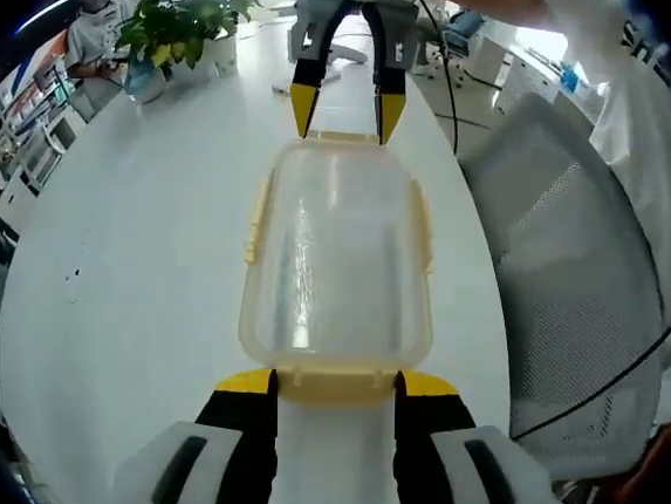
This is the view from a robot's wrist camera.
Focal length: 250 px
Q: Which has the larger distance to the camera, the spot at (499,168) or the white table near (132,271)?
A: spot at (499,168)
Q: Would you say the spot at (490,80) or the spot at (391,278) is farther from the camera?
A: spot at (490,80)
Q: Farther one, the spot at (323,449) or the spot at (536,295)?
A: spot at (536,295)
